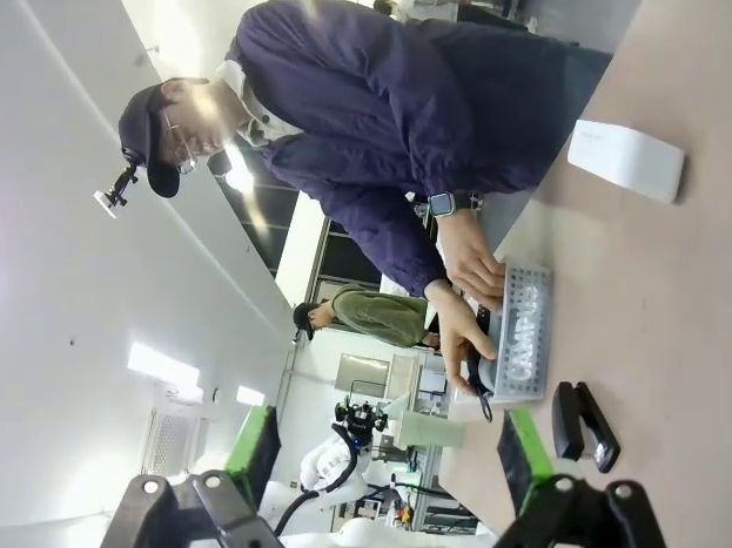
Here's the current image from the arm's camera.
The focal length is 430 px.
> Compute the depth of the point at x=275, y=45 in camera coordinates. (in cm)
Somewhere near 65.6 centimetres.
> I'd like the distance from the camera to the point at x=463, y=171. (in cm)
It's about 64.3 centimetres away.
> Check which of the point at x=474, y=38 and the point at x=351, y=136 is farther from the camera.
The point at x=351, y=136, it's more distant.
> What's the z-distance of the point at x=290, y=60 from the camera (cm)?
The point at x=290, y=60 sits about 66.8 centimetres away.
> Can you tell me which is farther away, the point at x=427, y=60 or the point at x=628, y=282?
The point at x=427, y=60 sits farther back.
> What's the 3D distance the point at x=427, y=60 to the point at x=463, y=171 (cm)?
Looks like 18.5 centimetres.
